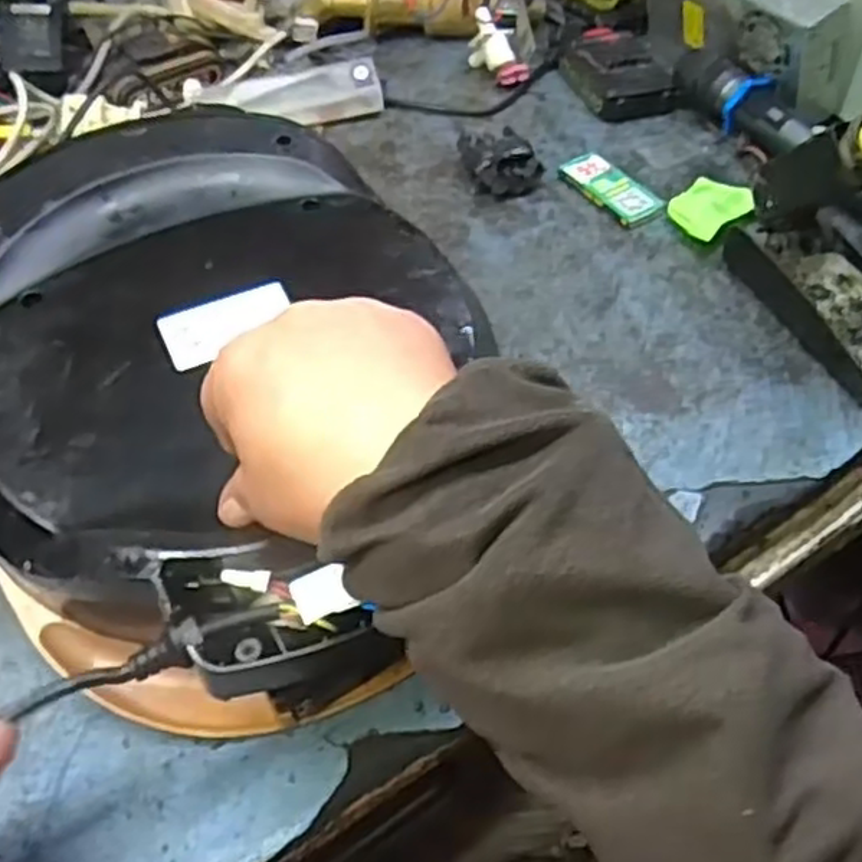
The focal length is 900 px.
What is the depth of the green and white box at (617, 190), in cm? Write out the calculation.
Edges: (571, 159), (651, 218)
Real span ~ 8.0 cm
Span in pixels = sqrt((651 - 571)**2 + (218 - 159)**2) = 99 px
Distance from the camera = focal length * real span / span in pixels = 900 * 8.0 / 99 = 72.7 cm
